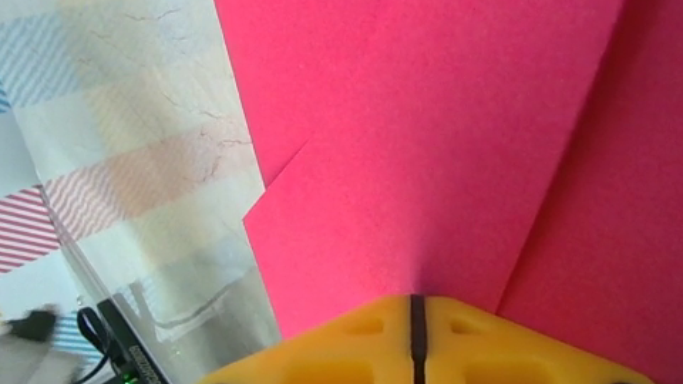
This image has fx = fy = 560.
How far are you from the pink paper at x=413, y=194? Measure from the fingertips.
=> About 2.7 cm.
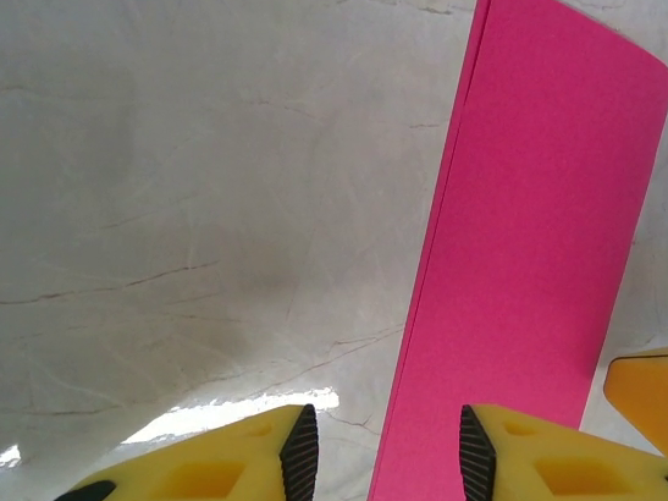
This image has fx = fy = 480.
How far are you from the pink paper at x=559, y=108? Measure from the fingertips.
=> About 11.0 cm.
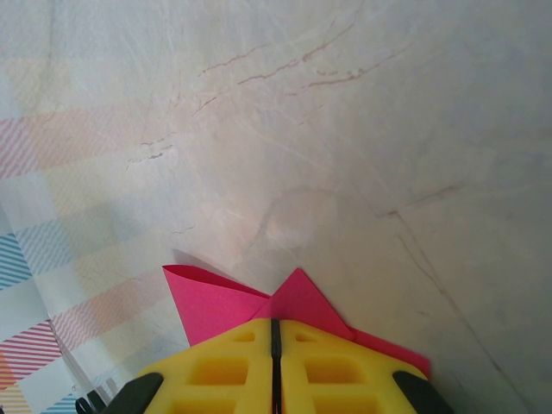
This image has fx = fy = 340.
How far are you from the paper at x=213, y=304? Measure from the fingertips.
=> About 2.8 cm.
